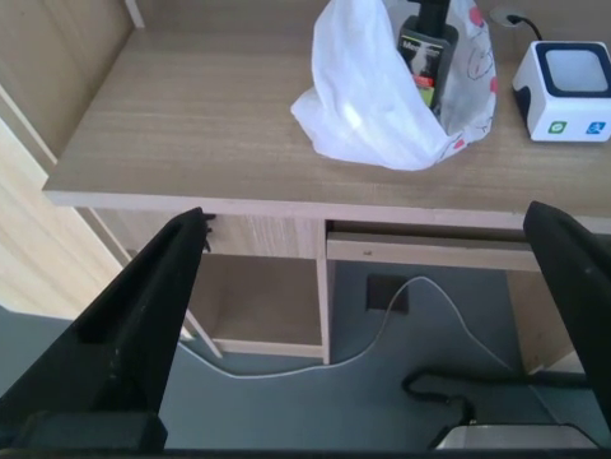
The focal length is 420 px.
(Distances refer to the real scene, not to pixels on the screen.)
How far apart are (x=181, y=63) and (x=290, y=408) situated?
77.9cm

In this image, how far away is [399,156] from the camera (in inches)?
16.87

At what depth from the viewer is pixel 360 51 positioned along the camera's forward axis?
430 mm

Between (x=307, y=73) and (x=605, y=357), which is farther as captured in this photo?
(x=307, y=73)

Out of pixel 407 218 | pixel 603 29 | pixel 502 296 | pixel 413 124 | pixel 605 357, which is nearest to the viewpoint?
pixel 605 357

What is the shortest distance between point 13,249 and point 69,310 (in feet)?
0.978

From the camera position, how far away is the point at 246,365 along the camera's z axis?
41.97 inches

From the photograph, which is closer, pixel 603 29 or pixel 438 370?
pixel 603 29

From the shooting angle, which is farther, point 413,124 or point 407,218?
point 407,218

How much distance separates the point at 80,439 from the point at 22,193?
0.648 metres

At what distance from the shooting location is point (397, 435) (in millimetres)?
953

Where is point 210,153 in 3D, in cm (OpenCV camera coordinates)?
(-10.9, -8.7, 49.7)

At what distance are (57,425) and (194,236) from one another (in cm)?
5.8

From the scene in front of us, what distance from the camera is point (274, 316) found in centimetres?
100.1

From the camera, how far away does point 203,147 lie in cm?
50.3

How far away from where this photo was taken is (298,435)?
37.98 inches

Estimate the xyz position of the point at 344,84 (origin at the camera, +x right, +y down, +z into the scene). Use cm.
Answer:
(4.0, -15.0, 44.3)

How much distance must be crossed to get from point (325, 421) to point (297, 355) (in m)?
0.165

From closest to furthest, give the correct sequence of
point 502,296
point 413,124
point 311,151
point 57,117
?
point 413,124 → point 311,151 → point 57,117 → point 502,296

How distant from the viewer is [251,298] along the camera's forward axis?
1026 mm

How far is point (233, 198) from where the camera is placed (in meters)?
0.456

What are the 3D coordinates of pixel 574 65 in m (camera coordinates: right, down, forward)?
(0.308, -0.188, 0.474)

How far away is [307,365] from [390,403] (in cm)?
21.9
